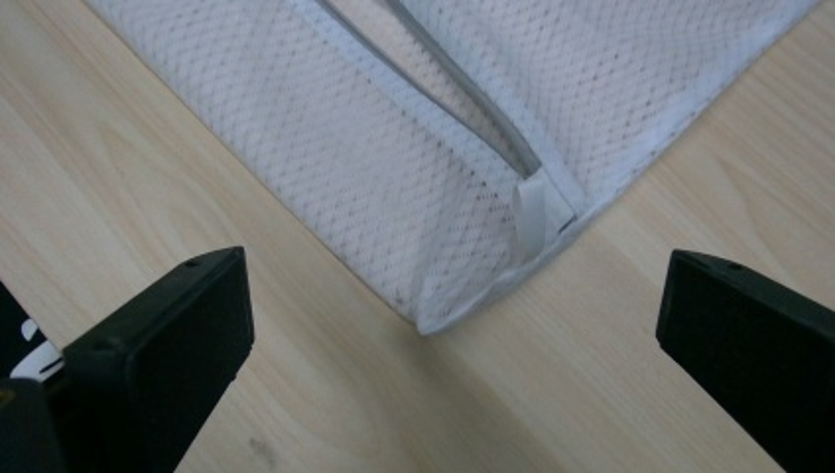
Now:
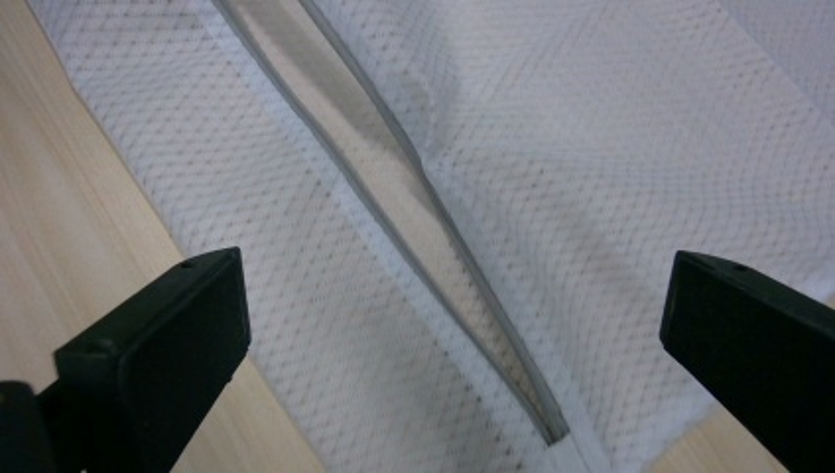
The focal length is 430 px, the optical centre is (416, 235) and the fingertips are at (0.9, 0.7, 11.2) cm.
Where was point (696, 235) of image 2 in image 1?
out of view
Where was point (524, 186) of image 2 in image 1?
out of view
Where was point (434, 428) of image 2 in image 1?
[413, 188]
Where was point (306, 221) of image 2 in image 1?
[264, 21]
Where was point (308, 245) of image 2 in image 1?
[270, 43]
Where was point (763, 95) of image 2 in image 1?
out of view
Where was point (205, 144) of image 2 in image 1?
out of view
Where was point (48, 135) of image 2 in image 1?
out of view
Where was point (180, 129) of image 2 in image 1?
out of view
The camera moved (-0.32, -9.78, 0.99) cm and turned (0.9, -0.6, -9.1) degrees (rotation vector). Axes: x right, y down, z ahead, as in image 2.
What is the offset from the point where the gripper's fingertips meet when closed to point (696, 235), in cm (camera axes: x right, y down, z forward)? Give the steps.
In image 1: out of view, so can't triangulate
Depth by eye: about 20.4 cm
Right of the camera = (x - centre x) * depth / focal length = (696 - 416) * 20.4 / 430 = 13.3 cm
Down from the camera = (y - centre y) * depth / focal length = (235 - 235) * 20.4 / 430 = 0.0 cm
Offset = (right, down, depth) - fingertips = (13.3, 0.0, 20.4) - (0.9, 0.7, 11.2) = (12.4, -0.7, 9.2) cm
If I closed now, would that point be between the fingertips? no
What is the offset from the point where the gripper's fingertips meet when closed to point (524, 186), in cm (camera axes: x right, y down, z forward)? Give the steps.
In image 1: out of view, so can't triangulate
Depth by eye: about 20.2 cm
Right of the camera = (x - centre x) * depth / focal length = (524 - 416) * 20.2 / 430 = 5.1 cm
Down from the camera = (y - centre y) * depth / focal length = (186 - 235) * 20.2 / 430 = -2.3 cm
Offset = (right, down, depth) - fingertips = (5.1, -2.3, 20.2) - (0.9, 0.7, 11.2) = (4.2, -3.0, 9.0) cm
If I closed now, would that point be between the fingertips? no
